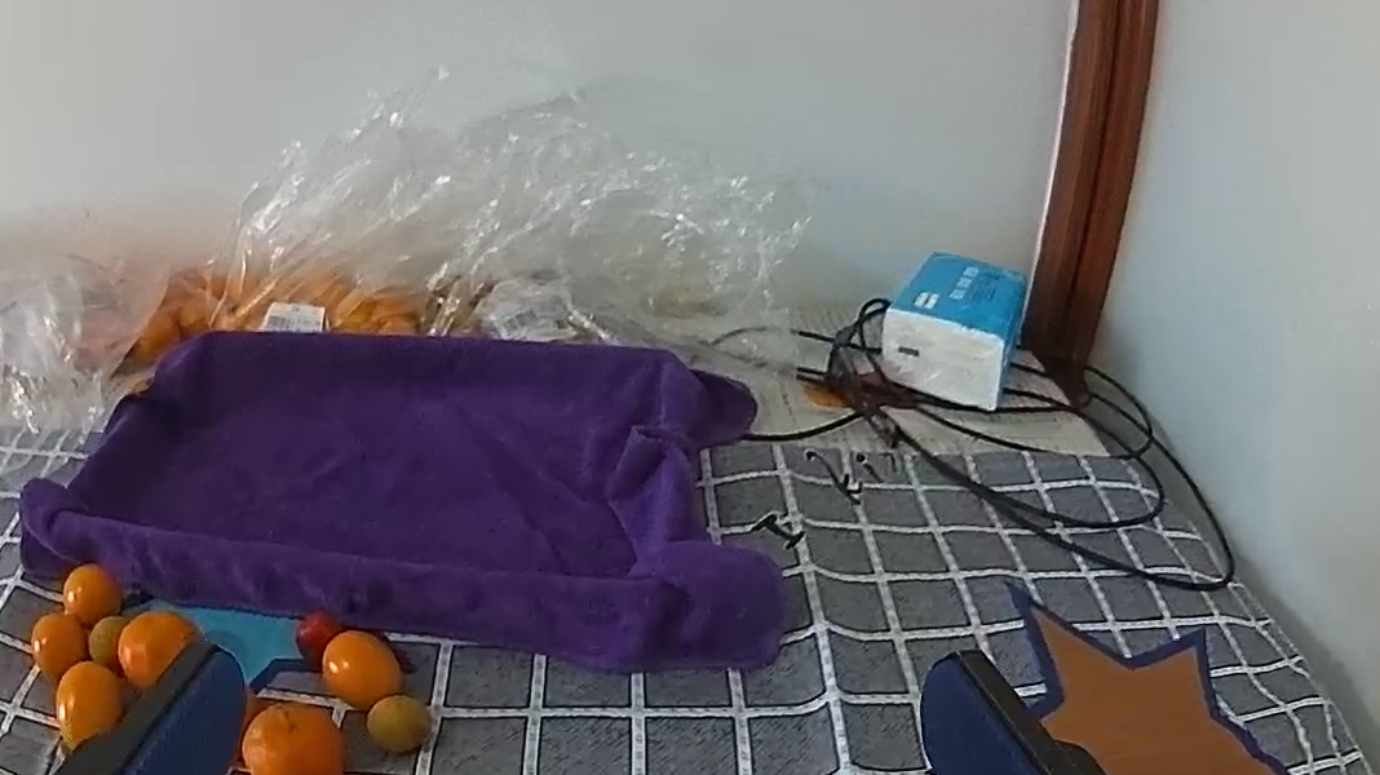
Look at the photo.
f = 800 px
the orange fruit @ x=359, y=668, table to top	23mm
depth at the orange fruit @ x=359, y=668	309mm
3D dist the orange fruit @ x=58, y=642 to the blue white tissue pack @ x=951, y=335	551mm
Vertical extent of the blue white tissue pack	58mm
